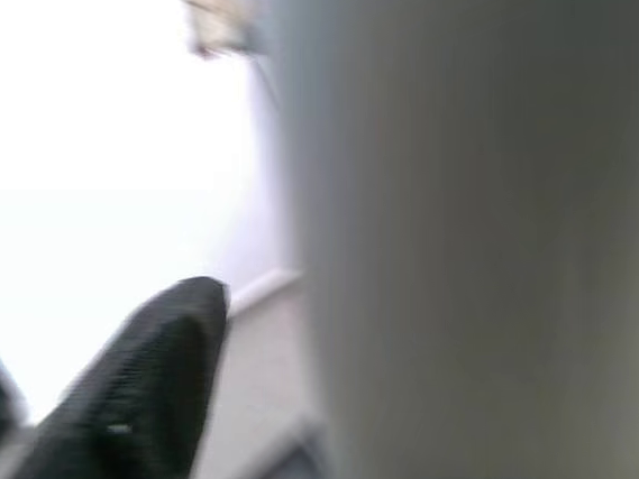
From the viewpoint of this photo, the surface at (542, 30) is 0.07 m away.
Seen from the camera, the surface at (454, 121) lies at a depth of 0.08 m.
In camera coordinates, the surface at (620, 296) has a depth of 0.08 m.
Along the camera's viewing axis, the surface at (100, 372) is 0.07 m out.
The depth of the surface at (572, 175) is 0.08 m.
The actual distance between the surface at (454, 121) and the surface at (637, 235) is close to 0.04 m.
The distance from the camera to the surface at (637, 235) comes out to 0.08 m.
